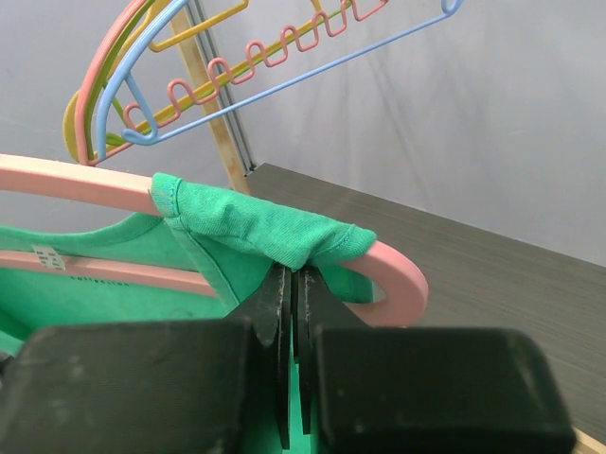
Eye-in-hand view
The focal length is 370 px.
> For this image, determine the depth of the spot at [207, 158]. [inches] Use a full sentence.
The spot at [207, 158] lies at roughly 38.5 inches from the camera.
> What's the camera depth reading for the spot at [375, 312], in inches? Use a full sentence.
The photo places the spot at [375, 312] at a depth of 6.1 inches.
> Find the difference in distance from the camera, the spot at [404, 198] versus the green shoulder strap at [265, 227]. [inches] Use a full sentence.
The depth of the spot at [404, 198] minus the depth of the green shoulder strap at [265, 227] comes out to 26.1 inches.
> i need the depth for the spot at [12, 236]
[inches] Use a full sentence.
The range from the camera to the spot at [12, 236] is 7.8 inches.
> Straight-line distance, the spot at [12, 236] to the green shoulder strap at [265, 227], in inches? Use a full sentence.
From the spot at [12, 236] to the green shoulder strap at [265, 227] it is 6.5 inches.
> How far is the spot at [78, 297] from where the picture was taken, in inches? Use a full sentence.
Measured from the camera, the spot at [78, 297] is 9.1 inches away.
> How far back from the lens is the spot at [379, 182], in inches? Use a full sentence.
Seen from the camera, the spot at [379, 182] lies at a depth of 31.6 inches.
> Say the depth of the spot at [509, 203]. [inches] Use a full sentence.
The photo places the spot at [509, 203] at a depth of 24.9 inches.
